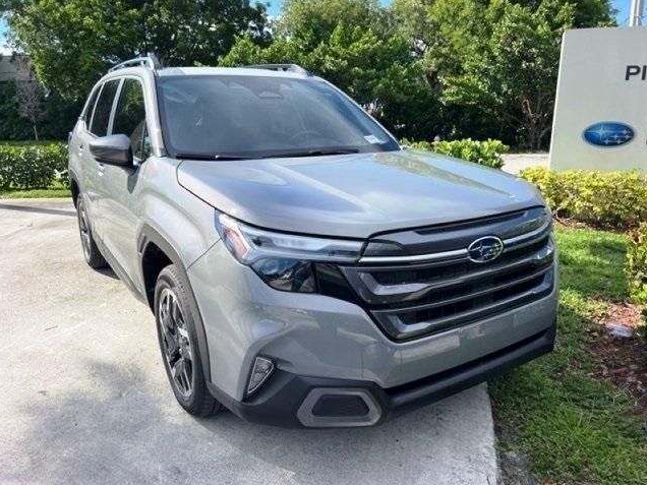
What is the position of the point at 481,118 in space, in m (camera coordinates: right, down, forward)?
(6.87, -5.39, 24.07)

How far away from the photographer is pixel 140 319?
162 inches

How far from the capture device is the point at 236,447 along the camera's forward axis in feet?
8.66

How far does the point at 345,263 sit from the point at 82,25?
2896cm

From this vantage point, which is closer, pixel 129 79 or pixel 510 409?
pixel 510 409

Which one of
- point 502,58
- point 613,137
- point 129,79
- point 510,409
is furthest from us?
point 502,58

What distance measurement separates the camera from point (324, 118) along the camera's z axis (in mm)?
3632

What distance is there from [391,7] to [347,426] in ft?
99.9

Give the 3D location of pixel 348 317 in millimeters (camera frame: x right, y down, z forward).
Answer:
(93, 281, 2071)

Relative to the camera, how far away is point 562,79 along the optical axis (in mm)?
7189

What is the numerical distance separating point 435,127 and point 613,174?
62.5ft

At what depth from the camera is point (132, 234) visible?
321 cm

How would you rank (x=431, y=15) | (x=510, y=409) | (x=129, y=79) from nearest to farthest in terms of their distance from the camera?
(x=510, y=409), (x=129, y=79), (x=431, y=15)

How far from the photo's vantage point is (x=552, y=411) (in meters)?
2.87

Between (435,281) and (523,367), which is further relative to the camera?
(523,367)

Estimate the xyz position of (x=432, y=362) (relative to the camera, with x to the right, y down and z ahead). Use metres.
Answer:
(0.44, 0.48, 2.24)

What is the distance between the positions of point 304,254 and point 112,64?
29430 millimetres

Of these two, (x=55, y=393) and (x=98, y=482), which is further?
(x=55, y=393)

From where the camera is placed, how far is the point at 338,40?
22.8 metres

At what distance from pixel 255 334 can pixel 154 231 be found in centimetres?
100

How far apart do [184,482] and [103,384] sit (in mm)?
1080

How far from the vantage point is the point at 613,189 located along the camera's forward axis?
245 inches

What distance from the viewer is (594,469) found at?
246 centimetres
